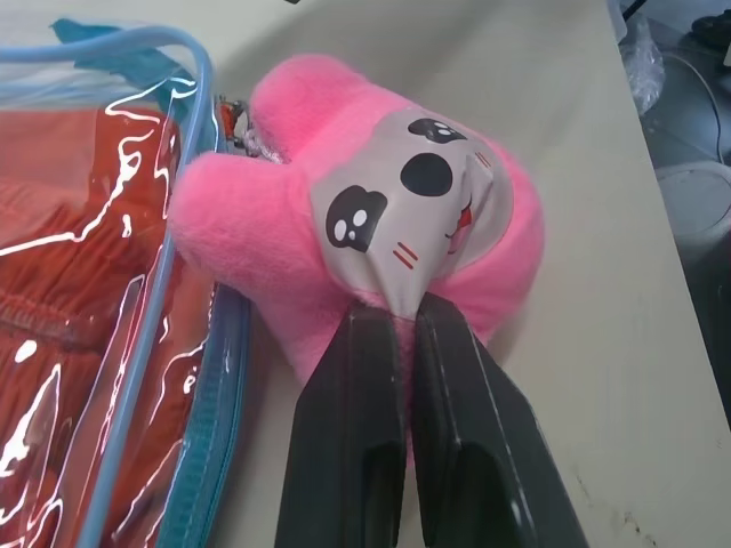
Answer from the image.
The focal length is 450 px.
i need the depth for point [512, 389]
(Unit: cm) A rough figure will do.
Roughly 7 cm from the viewpoint.
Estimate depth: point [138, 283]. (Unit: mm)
111 mm.
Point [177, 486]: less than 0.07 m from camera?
nope
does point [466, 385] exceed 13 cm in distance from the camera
nope
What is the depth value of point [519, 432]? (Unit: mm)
It's roughly 61 mm from the lens.
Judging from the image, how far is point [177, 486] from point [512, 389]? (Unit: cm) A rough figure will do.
8 cm or so.
